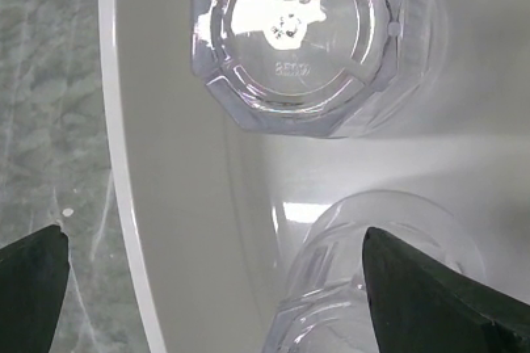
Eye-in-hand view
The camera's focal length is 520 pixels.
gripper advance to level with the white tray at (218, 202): 62 millimetres.
